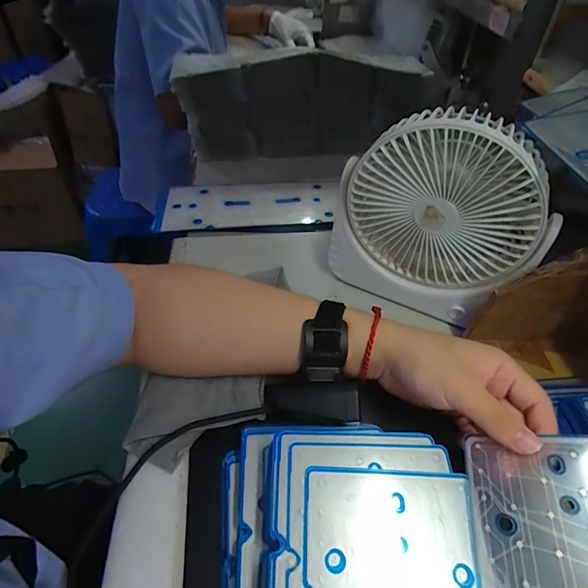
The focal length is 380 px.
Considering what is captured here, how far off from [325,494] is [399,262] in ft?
0.810

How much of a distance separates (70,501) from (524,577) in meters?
0.536

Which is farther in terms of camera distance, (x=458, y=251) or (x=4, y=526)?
(x=4, y=526)

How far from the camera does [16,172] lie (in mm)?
1395

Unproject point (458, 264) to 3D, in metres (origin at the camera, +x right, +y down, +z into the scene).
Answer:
(0.161, -0.029, 0.373)

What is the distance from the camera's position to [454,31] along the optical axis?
0.748m

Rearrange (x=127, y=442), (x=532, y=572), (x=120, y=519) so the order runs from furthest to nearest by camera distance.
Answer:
(x=127, y=442)
(x=120, y=519)
(x=532, y=572)

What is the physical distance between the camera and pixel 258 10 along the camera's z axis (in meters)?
1.058

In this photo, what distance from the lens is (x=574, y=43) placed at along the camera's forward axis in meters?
0.419

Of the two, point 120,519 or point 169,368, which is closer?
point 120,519

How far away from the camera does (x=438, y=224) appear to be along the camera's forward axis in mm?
348

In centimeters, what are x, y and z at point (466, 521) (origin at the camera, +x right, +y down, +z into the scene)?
(10.7, 14.0, 23.6)

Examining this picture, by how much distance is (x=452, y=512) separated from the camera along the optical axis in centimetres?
24.0

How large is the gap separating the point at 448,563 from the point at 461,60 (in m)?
1.031

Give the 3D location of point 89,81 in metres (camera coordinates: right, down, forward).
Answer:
(-0.615, -0.637, 1.147)

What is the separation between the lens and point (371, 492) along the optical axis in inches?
9.74

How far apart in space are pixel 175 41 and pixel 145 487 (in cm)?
66.5

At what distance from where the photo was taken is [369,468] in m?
0.258

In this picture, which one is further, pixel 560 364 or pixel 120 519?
pixel 560 364

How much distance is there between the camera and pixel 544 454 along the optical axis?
246 mm

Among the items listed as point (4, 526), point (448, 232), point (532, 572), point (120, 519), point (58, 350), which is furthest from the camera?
point (4, 526)

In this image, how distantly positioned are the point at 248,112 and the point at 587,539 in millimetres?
634
